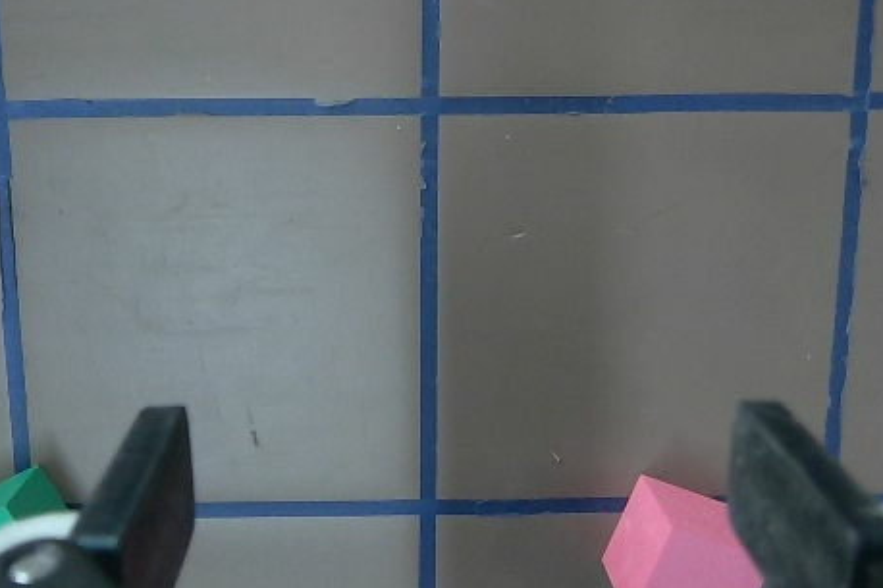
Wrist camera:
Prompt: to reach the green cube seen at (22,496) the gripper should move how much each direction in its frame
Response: Looks like 22.5 cm to the left, 19.0 cm down and 30.1 cm forward.

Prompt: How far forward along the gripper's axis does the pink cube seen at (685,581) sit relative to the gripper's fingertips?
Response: 27.6 cm ahead.

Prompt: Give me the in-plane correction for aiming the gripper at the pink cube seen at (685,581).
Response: Translate 13.4 cm to the right and 22.0 cm down.

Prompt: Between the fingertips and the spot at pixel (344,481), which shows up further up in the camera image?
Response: The fingertips are further up in the camera image.

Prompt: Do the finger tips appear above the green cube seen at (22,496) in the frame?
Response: Yes.

